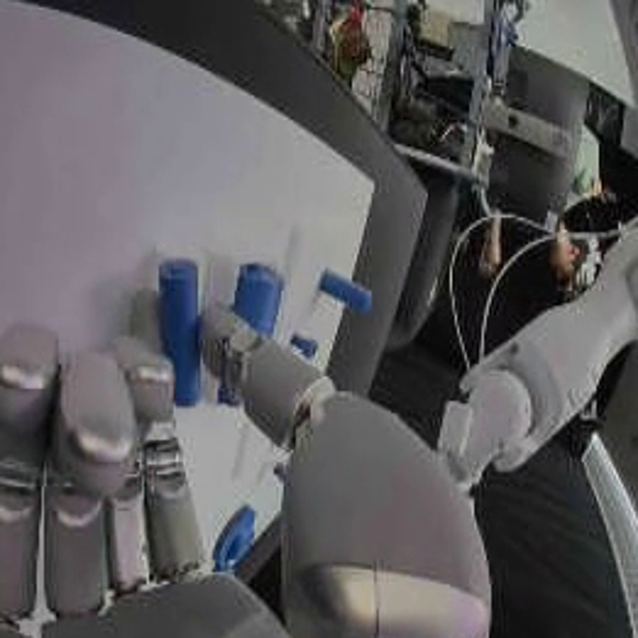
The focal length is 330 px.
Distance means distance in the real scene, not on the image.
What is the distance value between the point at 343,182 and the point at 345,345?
213 mm

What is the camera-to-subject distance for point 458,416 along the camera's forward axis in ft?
1.24

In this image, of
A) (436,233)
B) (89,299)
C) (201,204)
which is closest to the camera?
(89,299)

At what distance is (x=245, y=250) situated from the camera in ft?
0.60

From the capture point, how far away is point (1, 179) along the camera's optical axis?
0.06 m

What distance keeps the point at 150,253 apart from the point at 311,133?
5.48 inches

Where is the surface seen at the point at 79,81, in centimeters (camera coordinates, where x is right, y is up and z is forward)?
(-6.8, 6.5, 7.7)

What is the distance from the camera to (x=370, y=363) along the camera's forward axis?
67.6cm

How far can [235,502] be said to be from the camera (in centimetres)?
28.9

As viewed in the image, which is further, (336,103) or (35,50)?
(336,103)

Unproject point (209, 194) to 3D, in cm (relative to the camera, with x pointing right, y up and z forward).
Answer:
(-4.8, 4.8, 14.5)

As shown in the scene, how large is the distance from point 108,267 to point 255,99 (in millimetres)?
101

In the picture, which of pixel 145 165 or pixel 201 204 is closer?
pixel 145 165

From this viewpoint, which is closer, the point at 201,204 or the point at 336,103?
the point at 201,204

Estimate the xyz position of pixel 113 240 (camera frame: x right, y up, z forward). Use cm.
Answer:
(-7.4, 2.6, 10.5)

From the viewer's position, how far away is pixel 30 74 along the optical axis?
6.2 cm

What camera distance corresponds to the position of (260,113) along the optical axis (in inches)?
6.38

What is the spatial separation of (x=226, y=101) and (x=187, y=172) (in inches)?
1.36

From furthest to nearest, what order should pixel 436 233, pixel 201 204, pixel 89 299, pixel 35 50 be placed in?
pixel 436 233 → pixel 201 204 → pixel 89 299 → pixel 35 50

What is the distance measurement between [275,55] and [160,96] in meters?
0.08

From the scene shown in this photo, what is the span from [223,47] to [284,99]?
0.181 ft

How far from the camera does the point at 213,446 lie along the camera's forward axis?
0.22 meters

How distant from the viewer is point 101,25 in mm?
78
